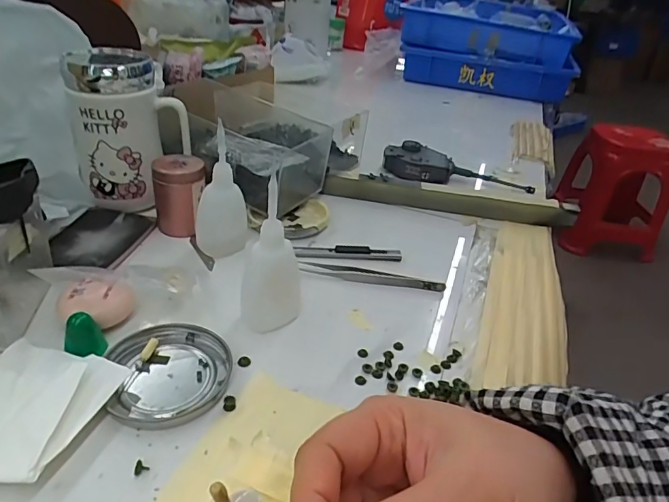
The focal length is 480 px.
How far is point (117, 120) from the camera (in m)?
0.413
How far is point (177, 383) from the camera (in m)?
0.299
